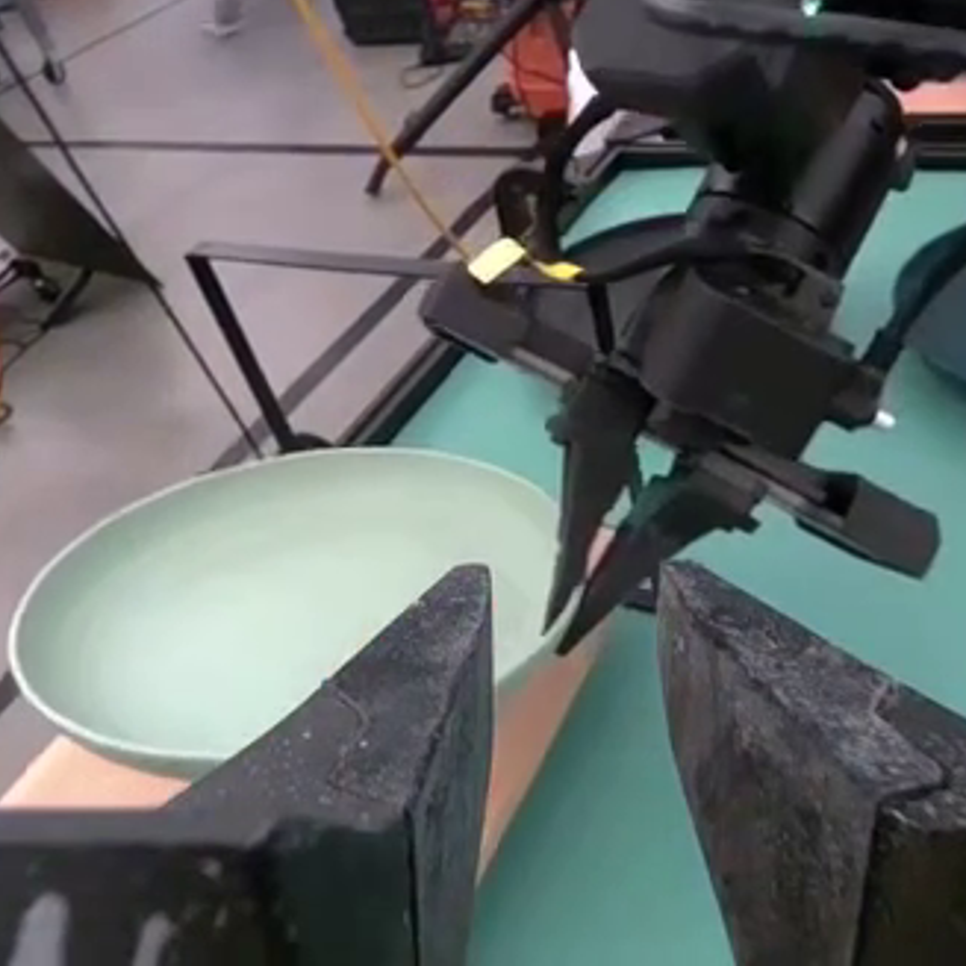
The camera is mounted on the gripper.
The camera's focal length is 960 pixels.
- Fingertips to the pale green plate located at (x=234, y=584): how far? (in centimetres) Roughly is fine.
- approx. 29 cm
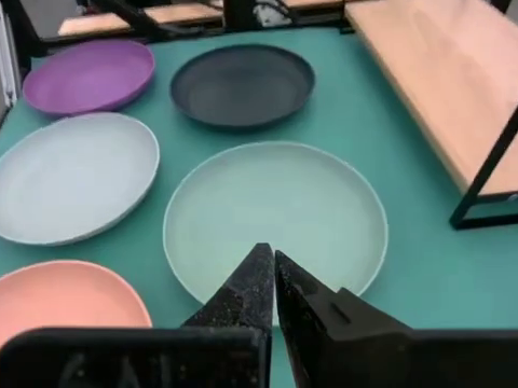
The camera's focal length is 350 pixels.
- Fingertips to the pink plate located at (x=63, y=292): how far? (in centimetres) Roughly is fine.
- approx. 25 cm
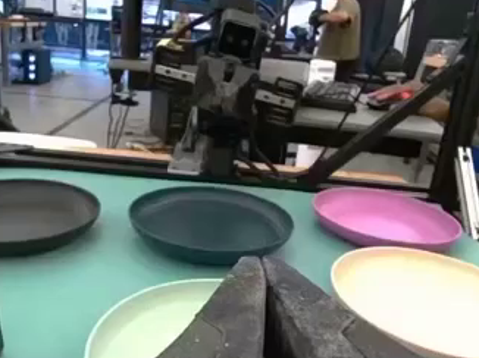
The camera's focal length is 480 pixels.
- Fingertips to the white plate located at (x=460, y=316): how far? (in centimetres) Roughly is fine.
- approx. 41 cm
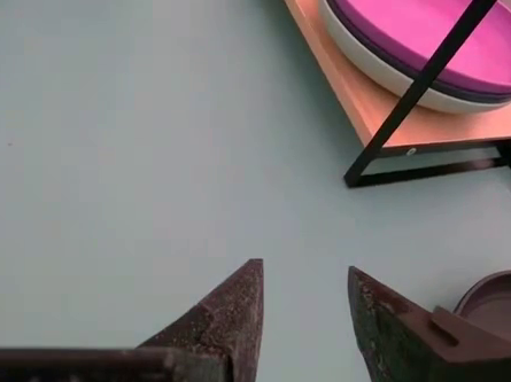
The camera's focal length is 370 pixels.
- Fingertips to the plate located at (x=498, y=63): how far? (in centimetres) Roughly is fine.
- approx. 31 cm
